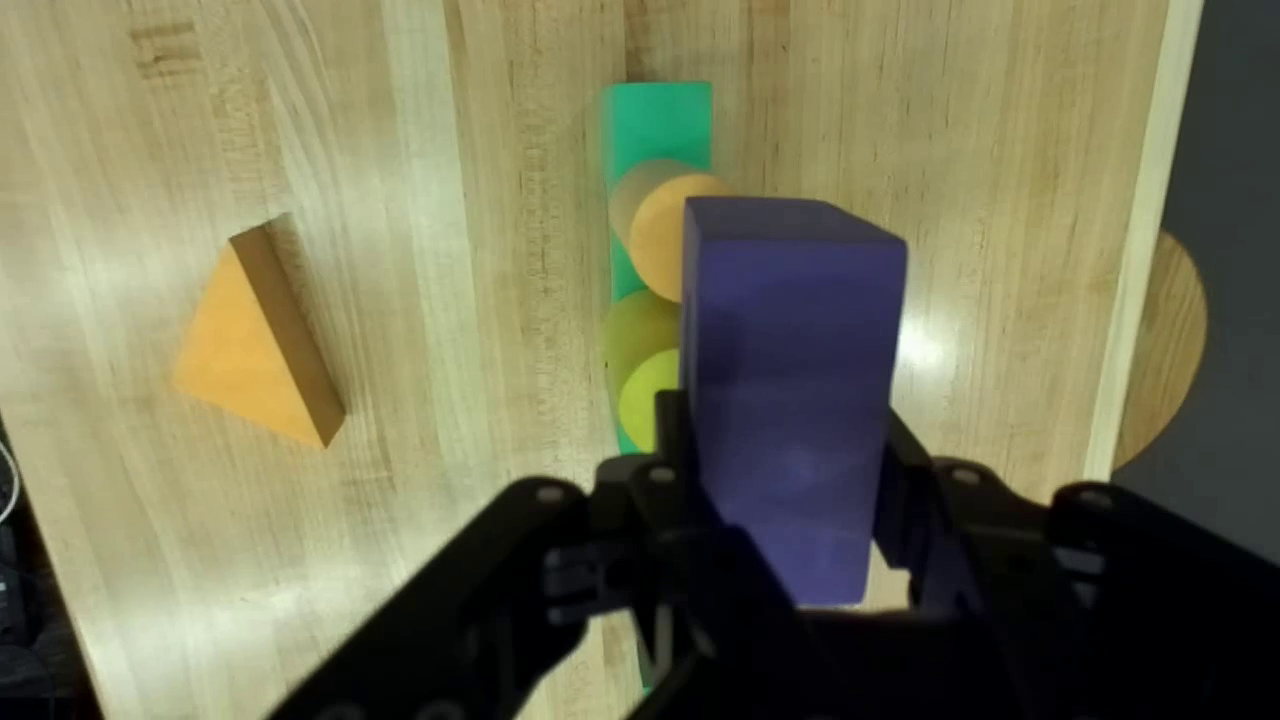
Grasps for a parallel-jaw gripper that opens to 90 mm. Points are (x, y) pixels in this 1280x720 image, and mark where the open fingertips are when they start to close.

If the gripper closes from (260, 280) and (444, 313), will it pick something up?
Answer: No

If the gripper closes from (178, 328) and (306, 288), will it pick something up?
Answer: Yes

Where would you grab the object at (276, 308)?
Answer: [[168, 373], [339, 316]]

